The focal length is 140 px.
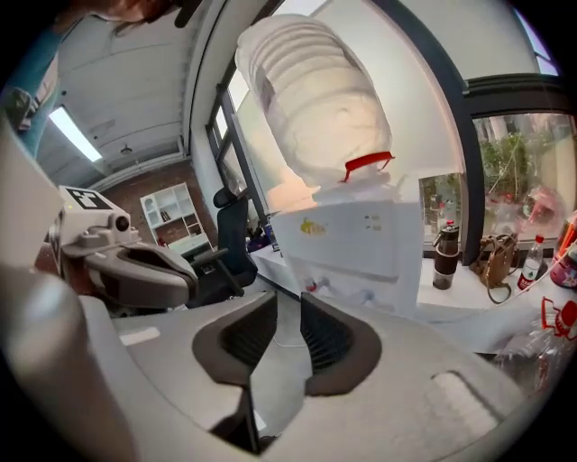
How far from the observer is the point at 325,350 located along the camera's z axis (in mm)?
70

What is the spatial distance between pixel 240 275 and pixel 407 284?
95.5 cm

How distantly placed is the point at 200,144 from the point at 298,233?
2599mm

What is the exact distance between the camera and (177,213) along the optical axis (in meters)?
2.27

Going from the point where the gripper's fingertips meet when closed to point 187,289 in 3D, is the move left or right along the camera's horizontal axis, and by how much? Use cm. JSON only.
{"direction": "left", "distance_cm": 7.0}

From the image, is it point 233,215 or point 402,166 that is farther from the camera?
point 233,215

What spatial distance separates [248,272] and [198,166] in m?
2.22

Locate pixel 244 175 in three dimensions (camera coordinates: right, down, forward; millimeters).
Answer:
(-500, -600, 1446)

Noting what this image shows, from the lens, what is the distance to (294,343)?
74.5 centimetres

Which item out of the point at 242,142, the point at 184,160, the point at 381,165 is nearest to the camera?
the point at 381,165

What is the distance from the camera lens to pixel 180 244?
2118 mm

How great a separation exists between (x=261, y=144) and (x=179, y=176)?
2293mm

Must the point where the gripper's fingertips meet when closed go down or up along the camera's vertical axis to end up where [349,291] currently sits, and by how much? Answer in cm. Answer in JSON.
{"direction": "down", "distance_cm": 6.2}

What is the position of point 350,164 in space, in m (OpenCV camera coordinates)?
(0.099, -0.103, 0.198)

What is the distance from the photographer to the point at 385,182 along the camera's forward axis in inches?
7.70

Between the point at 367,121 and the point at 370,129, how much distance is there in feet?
0.05

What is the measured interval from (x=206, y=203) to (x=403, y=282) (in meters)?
3.15

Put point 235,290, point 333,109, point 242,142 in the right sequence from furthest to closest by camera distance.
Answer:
1. point 242,142
2. point 235,290
3. point 333,109

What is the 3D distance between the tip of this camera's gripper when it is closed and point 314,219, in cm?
13.5

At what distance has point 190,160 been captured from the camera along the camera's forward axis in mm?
2384

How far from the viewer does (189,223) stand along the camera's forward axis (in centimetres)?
244.3

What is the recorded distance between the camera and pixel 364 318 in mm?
60

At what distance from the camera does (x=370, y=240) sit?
0.507 feet

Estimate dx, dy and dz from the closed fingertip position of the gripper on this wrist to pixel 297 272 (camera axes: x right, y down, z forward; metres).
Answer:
(0.027, 0.056, 0.227)

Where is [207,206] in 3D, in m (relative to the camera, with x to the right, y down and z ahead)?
(-1.695, -0.468, 2.589)

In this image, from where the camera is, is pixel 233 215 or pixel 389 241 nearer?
pixel 389 241

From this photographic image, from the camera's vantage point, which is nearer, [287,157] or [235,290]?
[287,157]
